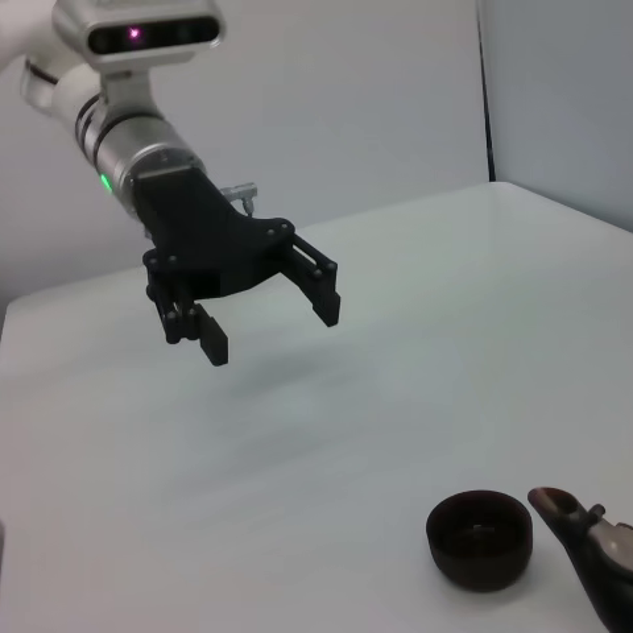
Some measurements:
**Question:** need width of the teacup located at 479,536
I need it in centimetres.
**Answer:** That'd be about 4.9cm.

